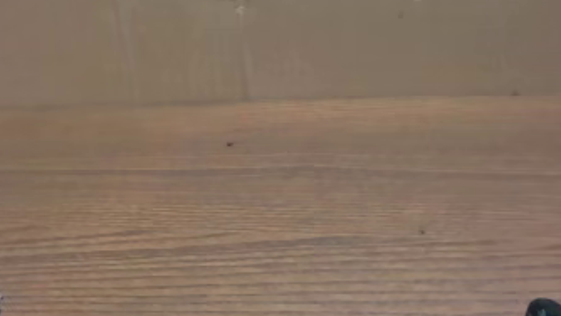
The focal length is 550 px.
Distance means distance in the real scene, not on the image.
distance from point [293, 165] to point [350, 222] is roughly 0.104 m
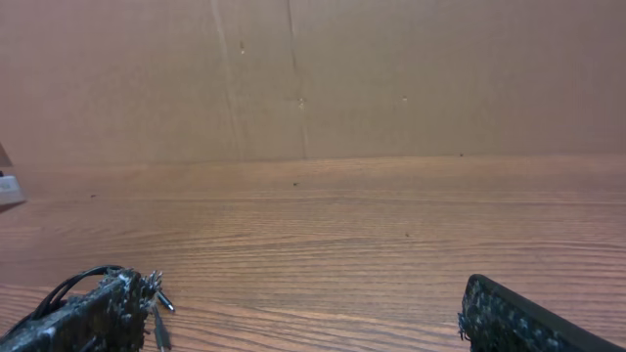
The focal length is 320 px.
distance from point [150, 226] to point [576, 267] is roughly 0.544 m
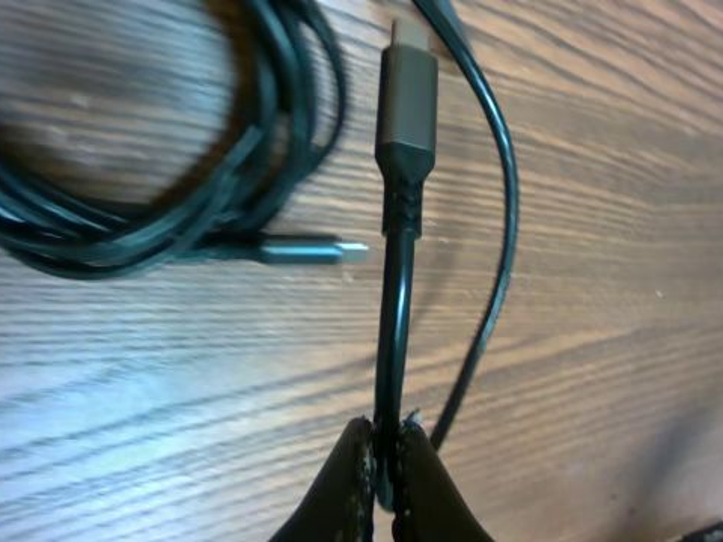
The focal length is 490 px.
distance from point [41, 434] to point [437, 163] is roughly 0.161 m
